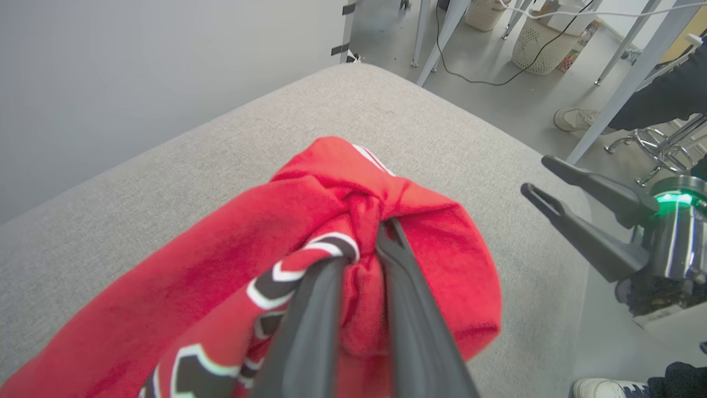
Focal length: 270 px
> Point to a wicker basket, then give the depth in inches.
(538, 38), 59 in
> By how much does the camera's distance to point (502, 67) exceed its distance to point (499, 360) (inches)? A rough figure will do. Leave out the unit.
54
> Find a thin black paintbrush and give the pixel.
can't see any thin black paintbrush
